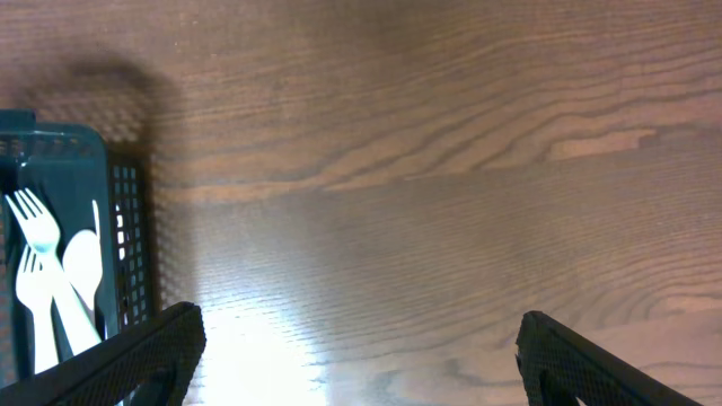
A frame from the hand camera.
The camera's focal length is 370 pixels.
What's the lateral misalignment of the white plastic spoon near x=81, y=257 relative to the jaws? Answer in a sentence.
Answer:
That's 9.3 inches left.
Estimate how much forward motion is left before the fingertips draw even with the white plastic spoon near x=81, y=257. Tell me briefly.
Answer:
About 7.4 inches along the axis.
